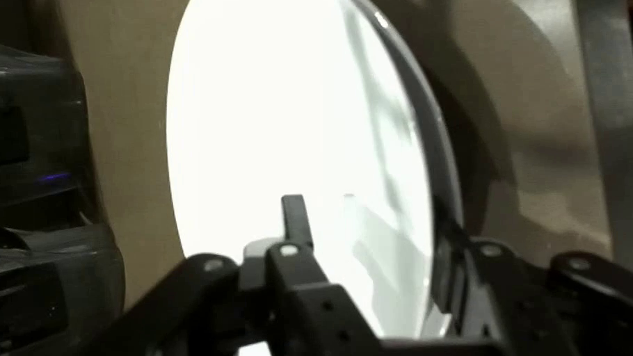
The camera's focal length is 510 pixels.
<question>Please give distance of point (85, 312) from point (186, 343). (in centimeters) Digits only.</question>
<answer>47.7</answer>
<question>Can you tell if point (457, 316) is more than 30 cm away from the camera? Yes or no?</question>
<answer>no</answer>
<question>ok so point (186, 343) and point (2, 313), which one is further away from the camera in this shot</question>
<answer>point (2, 313)</answer>
<question>How much farther from the camera is point (85, 312) than point (501, 64)? (in centimeters) Digits only.</question>
<answer>33.3</answer>
<question>Quick one: depth of point (542, 112)? (in centimeters) Digits only.</question>
<answer>17.1</answer>
